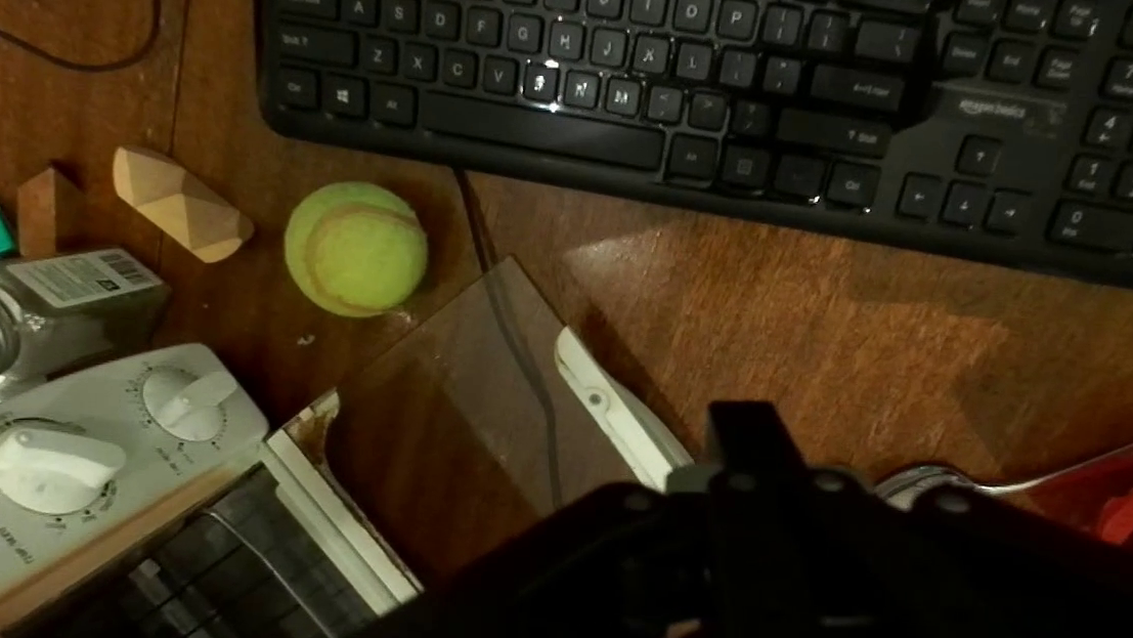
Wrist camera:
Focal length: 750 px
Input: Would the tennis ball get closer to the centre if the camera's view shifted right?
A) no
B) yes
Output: A)
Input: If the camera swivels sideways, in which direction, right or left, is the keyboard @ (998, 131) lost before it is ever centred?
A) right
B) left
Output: B)
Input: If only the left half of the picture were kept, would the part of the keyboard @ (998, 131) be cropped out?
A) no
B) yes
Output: B)
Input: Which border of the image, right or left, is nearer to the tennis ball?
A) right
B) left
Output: B)
